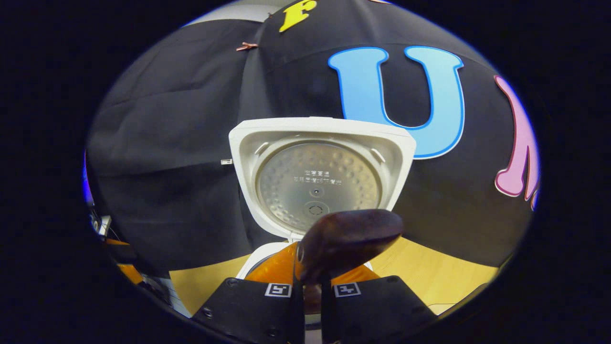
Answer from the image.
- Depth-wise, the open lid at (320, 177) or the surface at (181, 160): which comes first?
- That's the open lid at (320, 177).
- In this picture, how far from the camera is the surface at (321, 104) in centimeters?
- About 37.6cm.
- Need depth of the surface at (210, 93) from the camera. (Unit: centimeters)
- Depth: 47.3cm.
